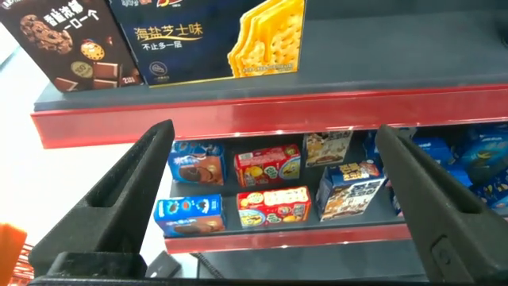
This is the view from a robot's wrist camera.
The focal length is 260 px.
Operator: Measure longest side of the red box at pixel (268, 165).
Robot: 14.9 cm
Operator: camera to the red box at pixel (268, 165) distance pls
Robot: 60.1 cm
